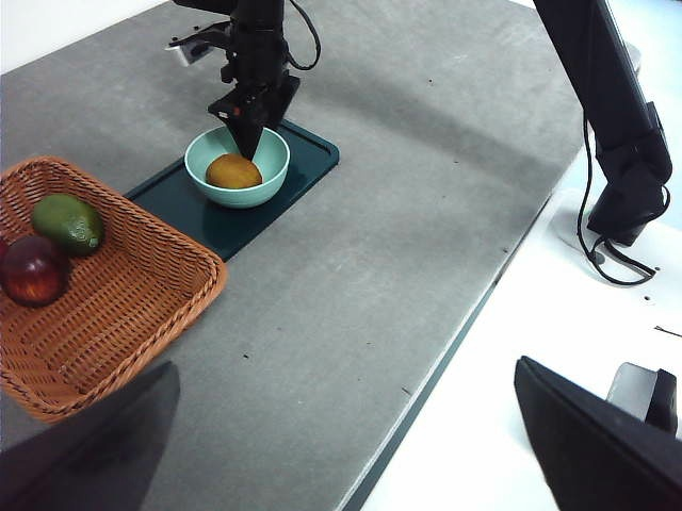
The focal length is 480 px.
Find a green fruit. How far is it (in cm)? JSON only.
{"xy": [69, 223], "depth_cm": 49.1}
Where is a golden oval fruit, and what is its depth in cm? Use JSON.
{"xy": [232, 171], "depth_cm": 56.1}
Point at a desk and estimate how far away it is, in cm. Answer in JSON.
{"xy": [405, 203], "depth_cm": 61.3}
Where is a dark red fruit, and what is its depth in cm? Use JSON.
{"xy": [34, 272], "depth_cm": 45.2}
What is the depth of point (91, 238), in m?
0.501
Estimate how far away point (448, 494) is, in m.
0.406
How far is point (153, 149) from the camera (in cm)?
65.6
